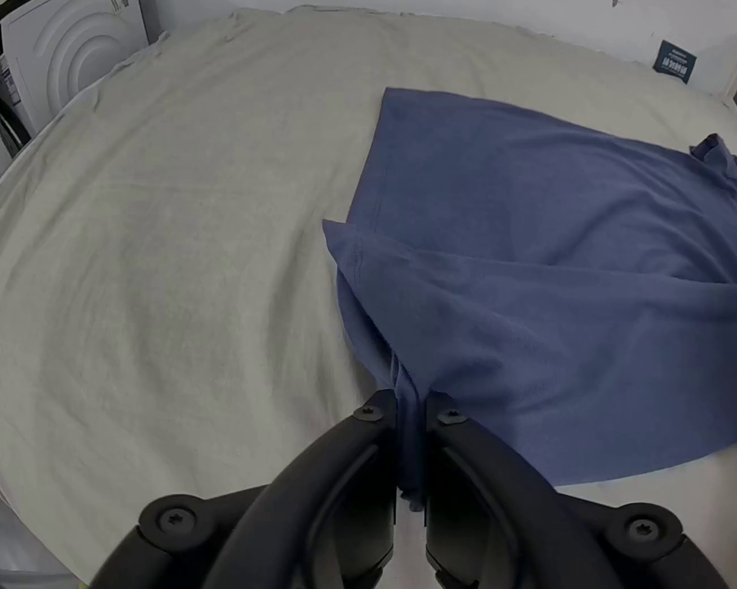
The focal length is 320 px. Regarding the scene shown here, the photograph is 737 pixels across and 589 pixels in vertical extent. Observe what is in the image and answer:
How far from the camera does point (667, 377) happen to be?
0.461 feet

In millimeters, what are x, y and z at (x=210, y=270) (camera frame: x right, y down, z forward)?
(-108, -14, 205)

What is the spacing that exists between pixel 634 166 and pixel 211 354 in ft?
1.320

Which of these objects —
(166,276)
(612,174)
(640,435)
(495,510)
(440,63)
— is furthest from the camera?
(440,63)

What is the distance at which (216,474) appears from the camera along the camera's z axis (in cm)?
14.4

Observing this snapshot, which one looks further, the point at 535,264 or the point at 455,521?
the point at 535,264

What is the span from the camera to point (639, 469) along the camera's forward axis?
0.399 feet

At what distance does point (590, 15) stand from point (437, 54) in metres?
0.724

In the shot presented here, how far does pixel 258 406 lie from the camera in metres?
0.162

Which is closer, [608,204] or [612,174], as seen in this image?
[608,204]

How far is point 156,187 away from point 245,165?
93mm

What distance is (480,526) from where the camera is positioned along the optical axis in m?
0.057

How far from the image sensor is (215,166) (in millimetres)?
260

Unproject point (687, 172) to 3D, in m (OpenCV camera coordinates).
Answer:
(0.377, -0.134, 0.231)

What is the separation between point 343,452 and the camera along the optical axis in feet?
0.249

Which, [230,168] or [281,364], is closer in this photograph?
[281,364]

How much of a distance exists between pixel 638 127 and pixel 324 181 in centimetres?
44.1

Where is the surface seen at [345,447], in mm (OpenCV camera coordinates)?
(-7, 40, 78)

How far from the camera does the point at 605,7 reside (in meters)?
0.494

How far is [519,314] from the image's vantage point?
16.7 centimetres

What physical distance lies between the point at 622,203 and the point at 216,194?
13.72 inches

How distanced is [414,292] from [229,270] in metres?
0.124

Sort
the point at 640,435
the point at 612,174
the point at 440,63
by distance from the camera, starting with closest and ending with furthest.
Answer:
the point at 640,435
the point at 612,174
the point at 440,63
